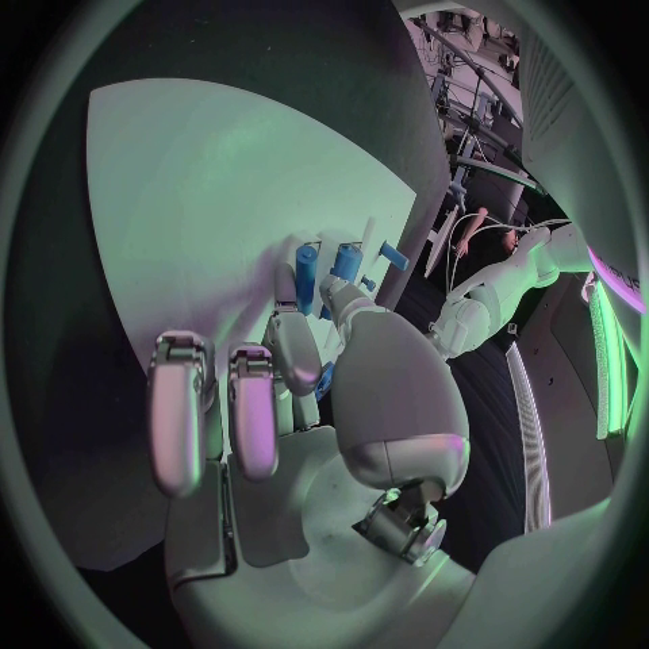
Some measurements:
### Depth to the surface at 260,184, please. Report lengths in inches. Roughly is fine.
Maybe 3 inches.

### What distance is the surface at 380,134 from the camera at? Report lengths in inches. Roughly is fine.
The surface at 380,134 sits about 5 inches away.

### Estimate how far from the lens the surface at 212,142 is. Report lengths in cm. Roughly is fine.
Maybe 6 centimetres.

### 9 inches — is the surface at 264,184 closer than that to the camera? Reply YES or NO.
YES

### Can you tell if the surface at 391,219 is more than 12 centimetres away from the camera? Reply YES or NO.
YES

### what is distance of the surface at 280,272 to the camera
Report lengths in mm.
Roughly 123 millimetres from the viewpoint.

